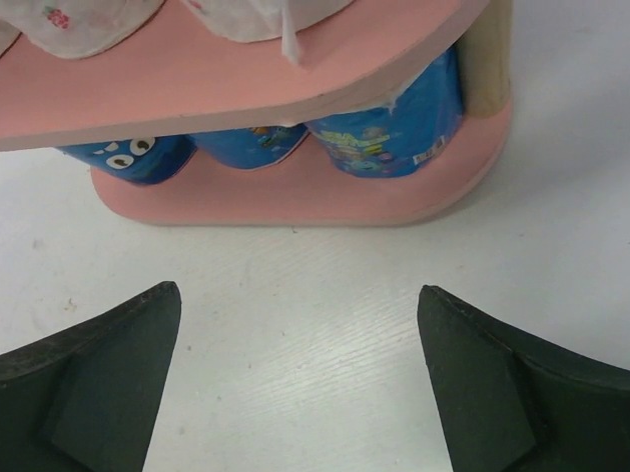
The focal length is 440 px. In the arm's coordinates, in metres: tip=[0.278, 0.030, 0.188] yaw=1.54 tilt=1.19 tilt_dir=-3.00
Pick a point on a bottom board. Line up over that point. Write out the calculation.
Bottom board: at (298, 192)
Going straight down, the gripper lands at: (398, 331)
Gap right in the picture ≈ -0.066 m
Gap up in the picture ≈ 0.108 m
Picture right, in the arm's axes = (cos(yaw), sin(yaw)) = (cos(1.54), sin(1.54)) = (0.031, 1.000)
Picture up, in the arm's axes = (-sin(yaw), cos(yaw)) = (-1.000, 0.031)
Move = gap right × picture right + gap up × picture up = -0.066 × (0.031, 1.000) + 0.108 × (-1.000, 0.031) = (-0.110, -0.063) m
Goal = tip + move = (0.278, 0.030) + (-0.110, -0.063) = (0.168, -0.033) m
Length of the move = √((-0.110)² + (-0.063)²) = 0.127 m
Lined up to begin with (within 0.02 m)? 0.127 ≥ 0.02, so no
